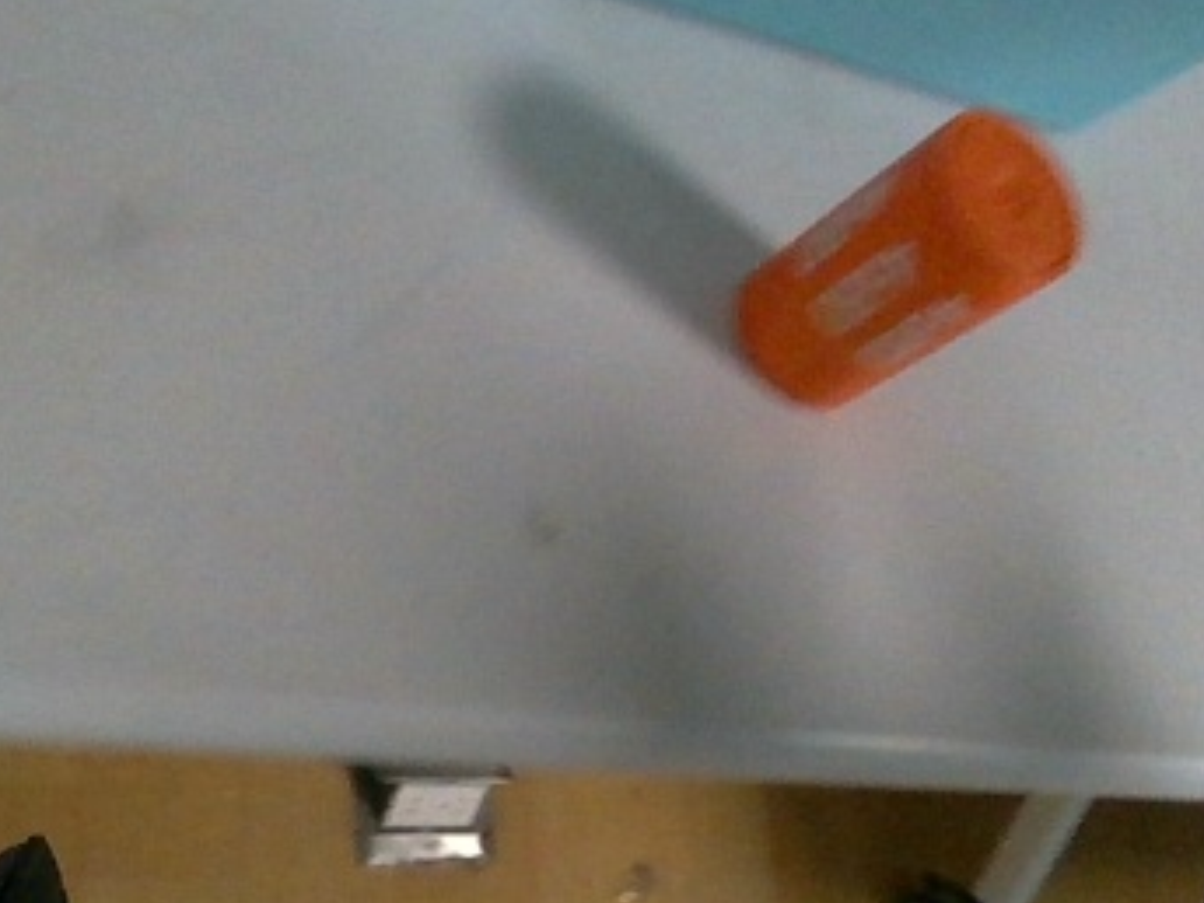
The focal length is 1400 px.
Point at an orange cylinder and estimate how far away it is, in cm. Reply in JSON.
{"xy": [964, 225], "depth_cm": 31.5}
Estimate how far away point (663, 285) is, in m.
0.38
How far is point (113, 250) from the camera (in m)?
0.31
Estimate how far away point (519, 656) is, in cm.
32.2
